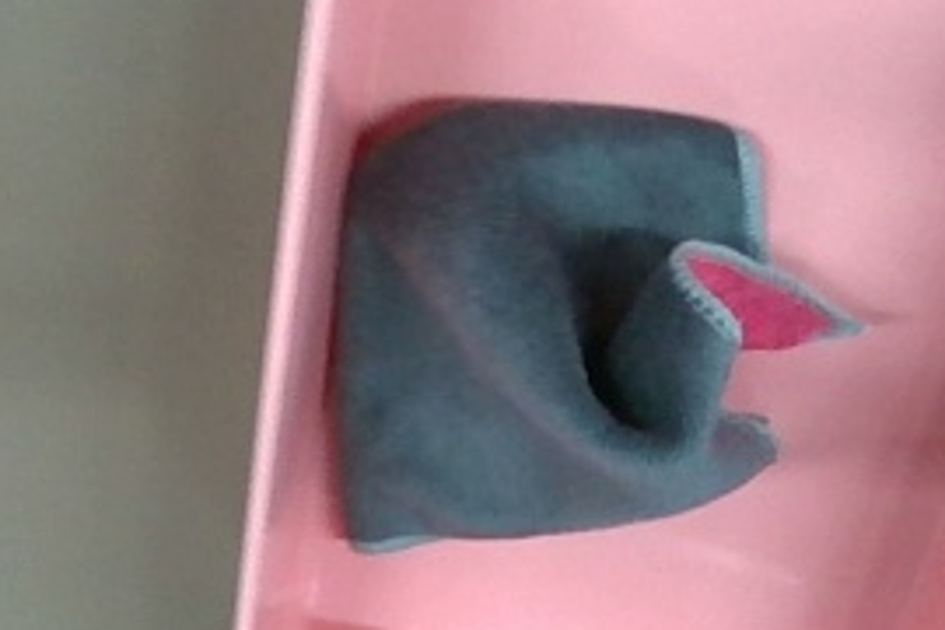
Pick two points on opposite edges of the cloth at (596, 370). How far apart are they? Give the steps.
Real size: about 12.8 cm
Edge pixels: (578, 108), (608, 527)
Size in the image = sqrt((608 - 578)^2 + (527 - 108)^2) = 420 px
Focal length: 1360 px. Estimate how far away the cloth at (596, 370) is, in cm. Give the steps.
Distance = focal length * real size / size in the image = 1360 * 12.8 / 420 = 41.4 cm
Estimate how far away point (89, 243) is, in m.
0.435
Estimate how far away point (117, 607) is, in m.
0.499
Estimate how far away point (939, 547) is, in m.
0.473
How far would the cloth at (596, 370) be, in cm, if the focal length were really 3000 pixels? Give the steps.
Distance = focal length * real size / size in the image = 3000 * 12.8 / 420 = 91.4 cm
